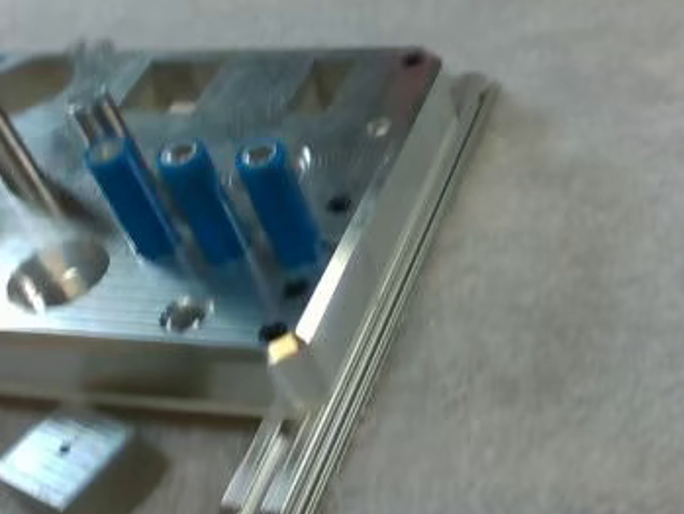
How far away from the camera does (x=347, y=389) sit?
442 millimetres

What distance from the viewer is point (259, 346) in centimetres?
41.1

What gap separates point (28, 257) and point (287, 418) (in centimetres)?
13.0

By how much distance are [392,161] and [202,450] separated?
135 millimetres

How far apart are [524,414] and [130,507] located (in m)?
0.149

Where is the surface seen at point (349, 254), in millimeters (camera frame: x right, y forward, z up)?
(3, 439, 1)

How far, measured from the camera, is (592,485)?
39.8 centimetres

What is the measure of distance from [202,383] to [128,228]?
0.221 ft

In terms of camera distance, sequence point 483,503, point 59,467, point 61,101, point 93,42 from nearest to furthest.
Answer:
point 483,503 < point 59,467 < point 61,101 < point 93,42

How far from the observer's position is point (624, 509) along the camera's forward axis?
1.272 feet

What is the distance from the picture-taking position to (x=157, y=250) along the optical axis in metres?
0.462

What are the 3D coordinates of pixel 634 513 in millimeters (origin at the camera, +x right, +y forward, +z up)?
(97, 385, -85)

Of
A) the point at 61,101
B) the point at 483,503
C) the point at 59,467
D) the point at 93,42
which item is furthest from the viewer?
the point at 93,42

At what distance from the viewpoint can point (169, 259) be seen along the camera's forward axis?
46.1 centimetres

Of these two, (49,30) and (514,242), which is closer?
(514,242)

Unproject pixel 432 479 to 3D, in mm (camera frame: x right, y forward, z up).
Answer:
(32, 420, -79)

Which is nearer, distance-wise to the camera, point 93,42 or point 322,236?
point 322,236

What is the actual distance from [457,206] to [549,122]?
0.067m

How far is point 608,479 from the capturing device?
0.398 metres

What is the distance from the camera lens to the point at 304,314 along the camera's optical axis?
0.419 meters

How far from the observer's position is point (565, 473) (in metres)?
0.405

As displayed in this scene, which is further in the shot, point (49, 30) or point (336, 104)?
point (49, 30)

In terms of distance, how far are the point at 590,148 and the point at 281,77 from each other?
14.1 cm
